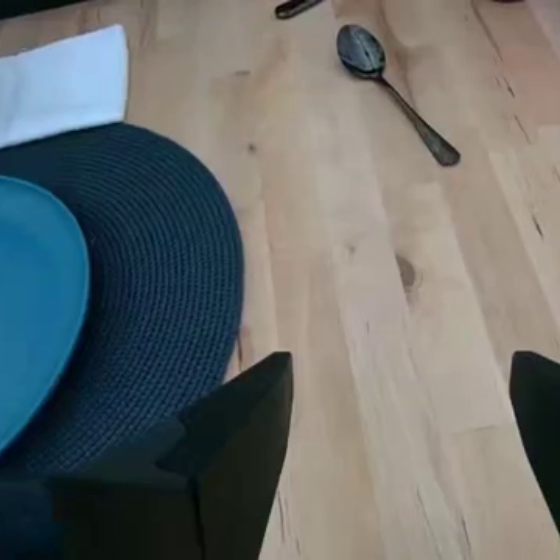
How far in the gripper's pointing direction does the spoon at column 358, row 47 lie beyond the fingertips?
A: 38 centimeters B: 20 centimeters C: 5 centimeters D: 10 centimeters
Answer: A: 38 centimeters
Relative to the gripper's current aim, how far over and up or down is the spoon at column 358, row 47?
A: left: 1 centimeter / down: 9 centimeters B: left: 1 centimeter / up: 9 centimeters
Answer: B: left: 1 centimeter / up: 9 centimeters
